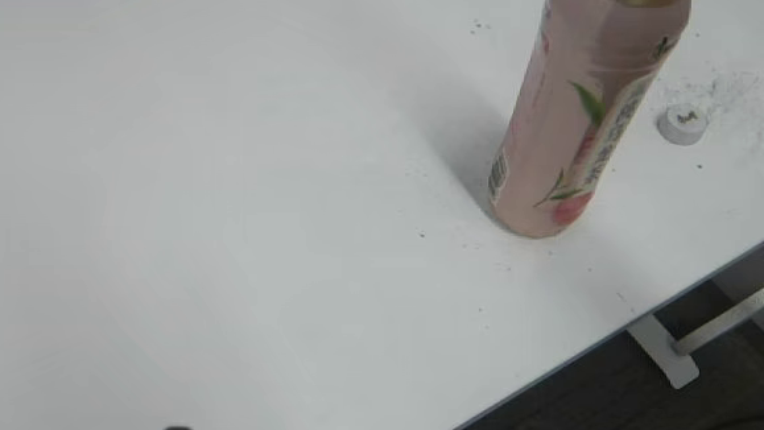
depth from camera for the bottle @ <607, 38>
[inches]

Around 10.7 inches.

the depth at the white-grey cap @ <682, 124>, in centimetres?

It's 42.2 centimetres away.

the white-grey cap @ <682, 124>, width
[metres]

Close to 0.031 metres.

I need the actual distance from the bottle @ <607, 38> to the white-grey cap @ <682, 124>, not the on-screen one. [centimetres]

18.6 centimetres or so.

